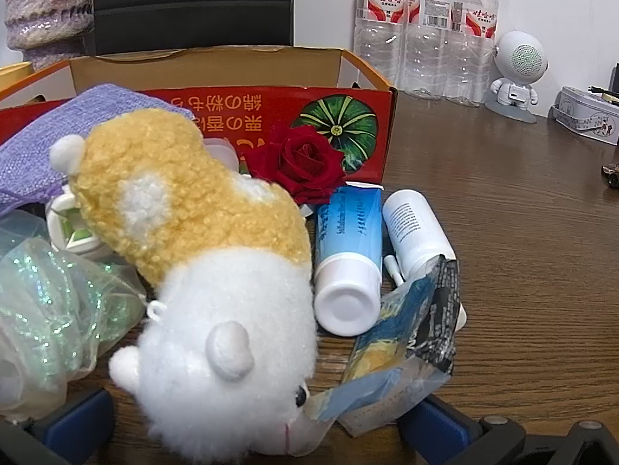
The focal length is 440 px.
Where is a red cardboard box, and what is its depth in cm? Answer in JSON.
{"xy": [236, 90], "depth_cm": 25.6}
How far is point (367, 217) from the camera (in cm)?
22.7
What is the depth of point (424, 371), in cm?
11.8
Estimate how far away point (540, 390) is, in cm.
15.8
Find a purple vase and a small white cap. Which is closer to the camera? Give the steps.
Purple vase: pixel (49, 10), depth ≈ 44.6 cm
Small white cap: pixel (348, 282), depth ≈ 17.0 cm
Comparison: 17.0 < 44.6
Closer to the camera: small white cap
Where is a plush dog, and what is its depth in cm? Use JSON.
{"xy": [220, 365], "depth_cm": 10.0}
